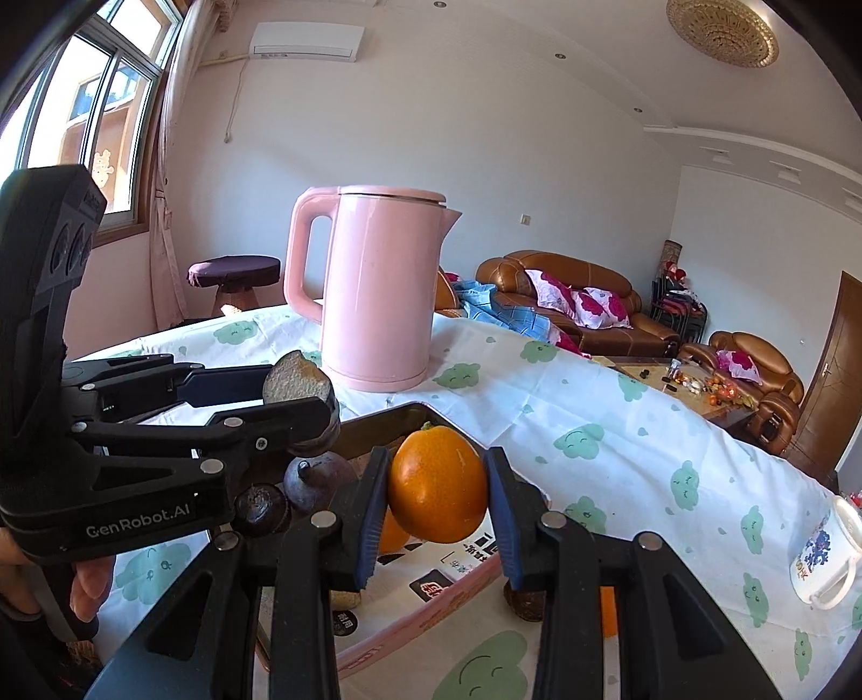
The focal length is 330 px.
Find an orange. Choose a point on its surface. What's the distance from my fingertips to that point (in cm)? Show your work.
Where the fingertips would meet: at (437, 462), depth ≈ 12.9 cm
Orange: at (438, 484), depth ≈ 9.7 cm
Ahead = object depth − fingertip depth = 9.7 − 12.9 = -3.2 cm
Right of the fingertips ≈ 0.0 cm
Down from the fingertips ≈ -0.2 cm
Distance = √(ahead² + right² + down²) = √((-3.2)² + 0.0² + (-0.2)²) = 3.2 cm
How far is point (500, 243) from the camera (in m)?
2.67
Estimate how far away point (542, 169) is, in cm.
246.3
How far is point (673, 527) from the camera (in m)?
0.23
